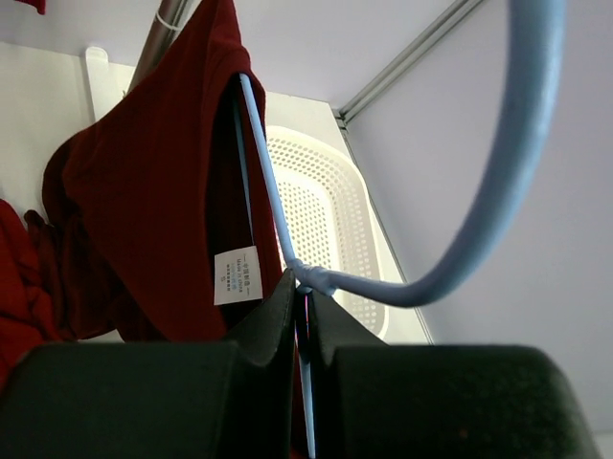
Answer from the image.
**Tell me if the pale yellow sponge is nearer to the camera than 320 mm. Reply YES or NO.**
I can't spot any pale yellow sponge.

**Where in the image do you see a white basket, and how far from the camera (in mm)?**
x=321, y=205, 717 mm

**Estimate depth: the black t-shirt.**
I don't see the black t-shirt anywhere in the frame.

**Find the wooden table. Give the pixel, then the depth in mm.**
This photo doesn't show any wooden table.

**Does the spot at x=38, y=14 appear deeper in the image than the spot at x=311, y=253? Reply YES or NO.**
NO

